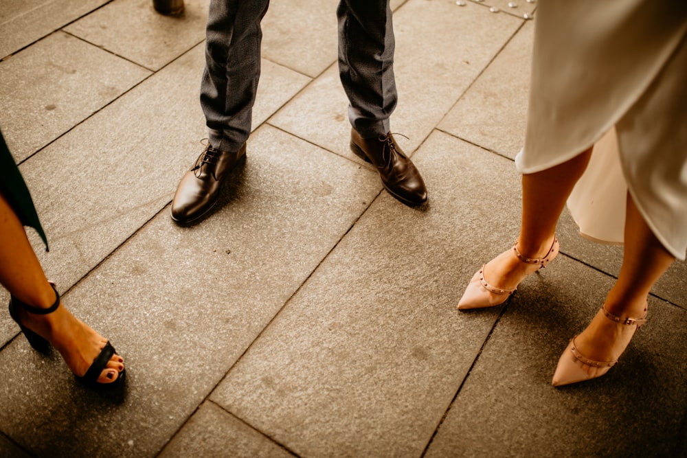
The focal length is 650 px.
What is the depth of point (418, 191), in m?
1.439
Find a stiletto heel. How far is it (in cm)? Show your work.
Pixel: (46, 345)
Edge pixels: (10, 301), (120, 386)
Span in pixels = sqrt((120 - 10)**2 + (386 - 301)**2) = 139 px
Physical span ~ 24.0 cm
Depth = focal length * physical span / span in pixels = 650 * 24.0 / 139 = 112.2 cm
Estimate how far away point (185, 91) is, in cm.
168.1
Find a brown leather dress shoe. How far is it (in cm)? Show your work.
Pixel: (203, 183)
Edge pixels: (175, 220), (243, 143)
Span in pixels = sqrt((243 - 175)**2 + (220 - 143)**2) = 103 px
Physical span ~ 22.0 cm
Depth = focal length * physical span / span in pixels = 650 * 22.0 / 103 = 138.8 cm
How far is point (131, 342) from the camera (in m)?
1.200
